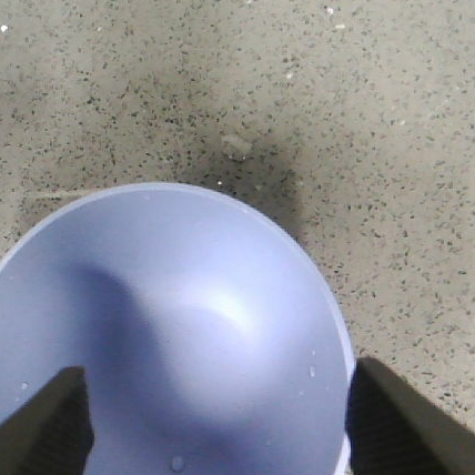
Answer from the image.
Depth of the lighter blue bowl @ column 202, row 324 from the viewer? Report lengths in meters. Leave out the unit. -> 0.261
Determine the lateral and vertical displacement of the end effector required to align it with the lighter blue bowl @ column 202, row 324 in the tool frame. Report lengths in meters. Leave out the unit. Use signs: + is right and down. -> -0.009, 0.052
